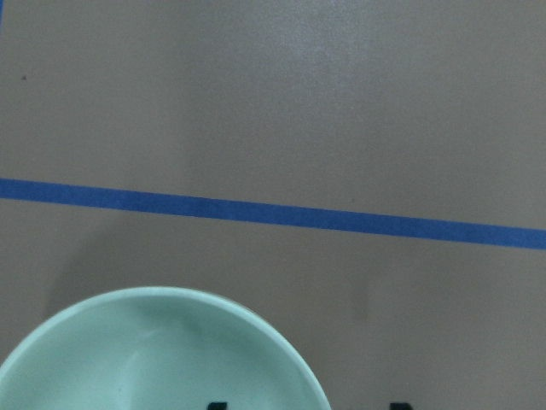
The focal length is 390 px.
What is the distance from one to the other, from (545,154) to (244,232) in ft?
0.532

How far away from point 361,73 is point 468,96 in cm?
5.7

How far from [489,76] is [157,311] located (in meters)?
0.203

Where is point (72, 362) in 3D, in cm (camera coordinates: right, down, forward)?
(-8.7, 6.9, 17.0)

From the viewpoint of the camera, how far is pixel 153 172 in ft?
0.662

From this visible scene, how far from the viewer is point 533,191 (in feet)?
0.670

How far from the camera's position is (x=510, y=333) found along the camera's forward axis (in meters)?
0.204

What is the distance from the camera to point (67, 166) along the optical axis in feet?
0.659

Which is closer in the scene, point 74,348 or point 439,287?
point 74,348

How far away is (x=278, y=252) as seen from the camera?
20.3 cm

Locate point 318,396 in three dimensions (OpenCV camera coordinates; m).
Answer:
(0.019, 0.079, 0.161)

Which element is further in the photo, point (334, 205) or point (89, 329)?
point (334, 205)

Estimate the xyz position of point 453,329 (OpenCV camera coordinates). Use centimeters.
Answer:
(9.3, 6.5, 20.3)

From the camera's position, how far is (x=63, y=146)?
20.1 centimetres

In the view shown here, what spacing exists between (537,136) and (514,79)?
0.032 metres

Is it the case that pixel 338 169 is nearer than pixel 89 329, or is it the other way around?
pixel 89 329

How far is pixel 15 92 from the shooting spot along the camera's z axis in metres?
0.201

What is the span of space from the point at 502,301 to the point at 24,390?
0.743 feet

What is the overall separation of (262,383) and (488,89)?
0.615 feet

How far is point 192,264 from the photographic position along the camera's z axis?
20.2cm

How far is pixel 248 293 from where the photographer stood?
0.663 ft
